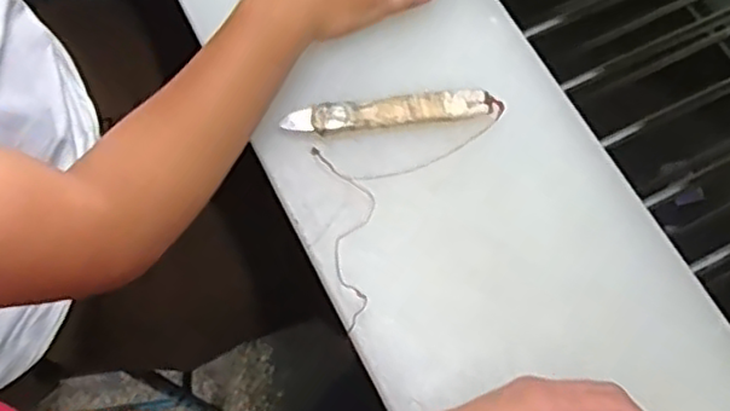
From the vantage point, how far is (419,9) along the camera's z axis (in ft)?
2.051

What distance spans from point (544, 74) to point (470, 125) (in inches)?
3.37

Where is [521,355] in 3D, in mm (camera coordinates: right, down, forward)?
(107, 103, 502)

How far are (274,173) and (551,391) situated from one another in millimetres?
262

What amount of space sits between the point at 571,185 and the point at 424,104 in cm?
12.8

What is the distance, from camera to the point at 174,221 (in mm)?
496

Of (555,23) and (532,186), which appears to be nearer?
(532,186)

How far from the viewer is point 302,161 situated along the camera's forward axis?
0.565 metres

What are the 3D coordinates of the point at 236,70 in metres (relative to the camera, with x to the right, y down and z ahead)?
(-0.095, -0.100, 0.541)

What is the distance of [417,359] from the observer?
50.4 cm

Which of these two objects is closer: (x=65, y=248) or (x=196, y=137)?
(x=65, y=248)

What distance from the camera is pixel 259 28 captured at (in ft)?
1.825

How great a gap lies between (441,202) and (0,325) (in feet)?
1.291

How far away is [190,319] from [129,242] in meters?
0.267

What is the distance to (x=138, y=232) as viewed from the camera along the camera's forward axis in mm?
470

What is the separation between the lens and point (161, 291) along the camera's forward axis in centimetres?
68.9

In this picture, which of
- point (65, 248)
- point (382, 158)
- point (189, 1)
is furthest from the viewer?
point (189, 1)

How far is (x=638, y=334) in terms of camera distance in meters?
0.500

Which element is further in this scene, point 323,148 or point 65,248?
point 323,148

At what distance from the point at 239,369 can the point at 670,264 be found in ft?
2.895

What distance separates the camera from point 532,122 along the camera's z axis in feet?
1.885

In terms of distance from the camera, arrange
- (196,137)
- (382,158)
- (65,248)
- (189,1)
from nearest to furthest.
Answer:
(65,248) < (196,137) < (382,158) < (189,1)

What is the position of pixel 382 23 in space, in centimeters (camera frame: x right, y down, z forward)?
(1.5, -15.2, 61.0)
